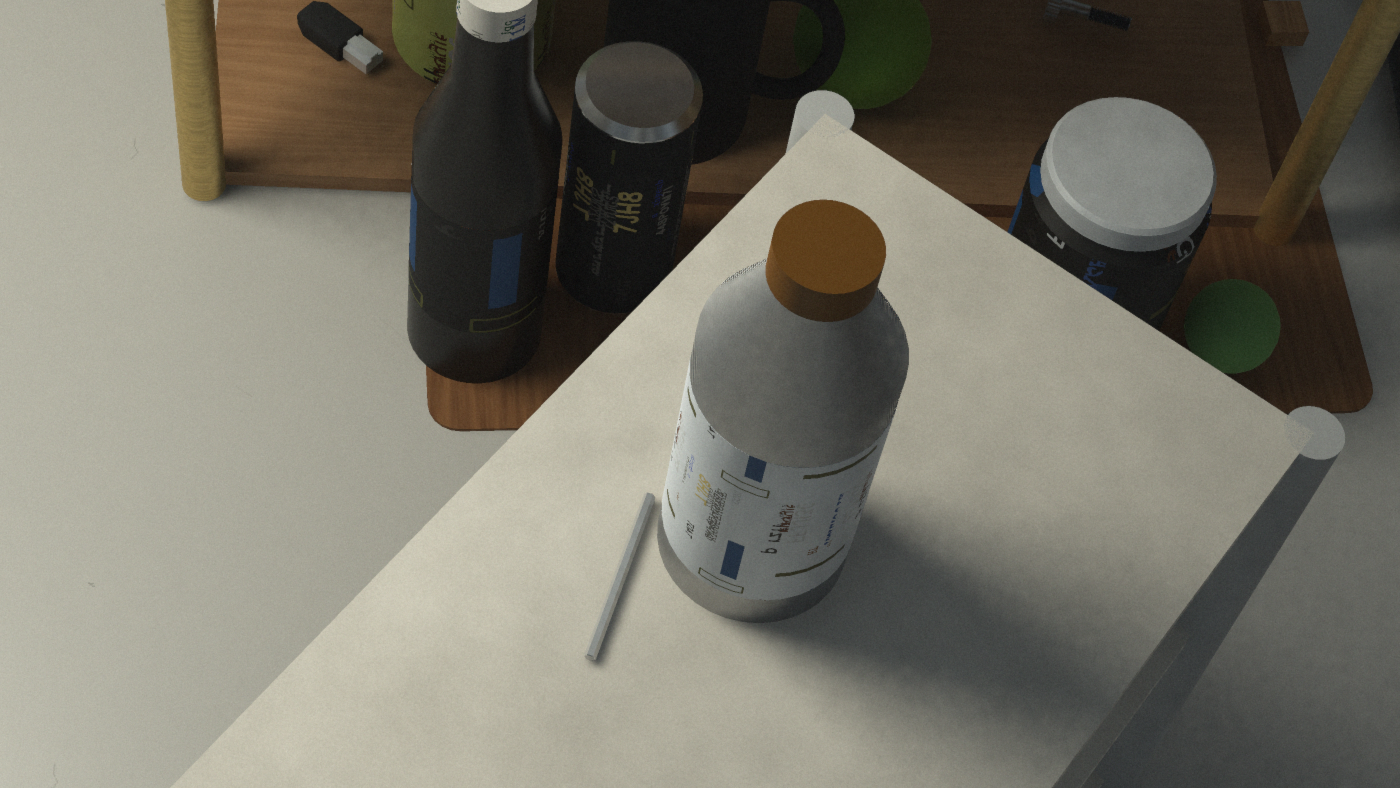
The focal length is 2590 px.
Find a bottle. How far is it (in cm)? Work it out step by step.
Pixel: (783, 419)
Endpoints: (684, 389), (888, 431)
Apparent span = sqrt((888 - 684)^2 + (431 - 389)^2) = 208 px
Actual span: about 5.7 cm
Depth = focal length * actual span / apparent span = 2590 * 5.7 / 208 = 71.0 cm
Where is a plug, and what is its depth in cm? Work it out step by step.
Pixel: (338, 36)
Endpoints: (302, 9), (377, 64)
Apparent span = sqrt((377 - 302)^2 + (64 - 9)^2) = 93 px
Actual span: about 4.6 cm
Depth = focal length * actual span / apparent span = 2590 * 4.6 / 93 = 128.1 cm
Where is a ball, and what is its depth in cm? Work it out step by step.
Pixel: (1232, 325)
Endpoints: (1193, 298), (1272, 351)
Apparent span = sqrt((1272 - 1193)^2 + (351 - 298)^2) = 95 px
Actual span: about 4.2 cm
Depth = focal length * actual span / apparent span = 2590 * 4.2 / 95 = 114.5 cm
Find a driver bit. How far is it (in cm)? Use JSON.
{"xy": [619, 577], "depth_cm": 78.6}
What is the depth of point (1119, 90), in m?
1.258
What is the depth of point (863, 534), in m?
0.808
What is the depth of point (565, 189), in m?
1.118
